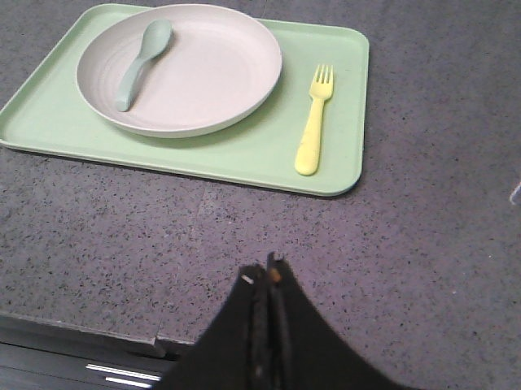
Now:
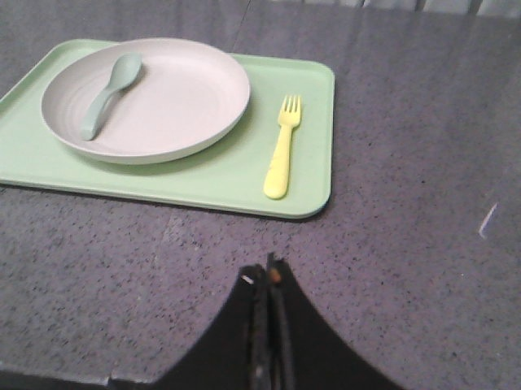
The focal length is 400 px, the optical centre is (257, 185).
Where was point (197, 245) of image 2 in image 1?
[230, 219]
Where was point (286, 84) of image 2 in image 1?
[318, 51]
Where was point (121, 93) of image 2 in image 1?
[153, 62]
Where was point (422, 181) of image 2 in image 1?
[456, 159]
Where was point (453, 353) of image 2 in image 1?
[474, 332]
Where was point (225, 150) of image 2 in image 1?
[257, 123]
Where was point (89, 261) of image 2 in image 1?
[131, 231]
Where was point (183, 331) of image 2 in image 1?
[220, 299]
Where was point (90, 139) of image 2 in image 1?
[125, 110]
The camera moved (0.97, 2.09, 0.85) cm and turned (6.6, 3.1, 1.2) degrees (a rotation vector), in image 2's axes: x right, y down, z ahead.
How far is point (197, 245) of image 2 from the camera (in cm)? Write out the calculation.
In image 1: (230, 219)
Lens distortion: small
Without the rotation = (230, 219) rotated by (-6.6, -3.1, -1.2) degrees = (209, 267)
Shift in y = 267 - 245 = 22 px
Pixels from centre = 267 - 185 = 82 px
Depth = (focal length * move down - pixels from centre * move ahead) / shift = (400 * 2.09 - 82 * 0.85) / 22 = (836 - 69.7) / 22 = 766.3 / 22 = 34.8 cm
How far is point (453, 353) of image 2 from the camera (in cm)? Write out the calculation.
In image 1: (474, 332)
Lens distortion: small
Without the rotation = (474, 332) rotated by (-6.6, -3.1, -1.2) degrees = (460, 377)
Shift in y = 377 - 353 = 24 px
Pixels from centre = 377 - 185 = 192 px
Depth = (focal length * move down - pixels from centre * move ahead) / shift = (400 * 2.09 - 192 * 0.85) / 24 = (836 - 163.2) / 24 = 672.8 / 24 = 28.0 cm
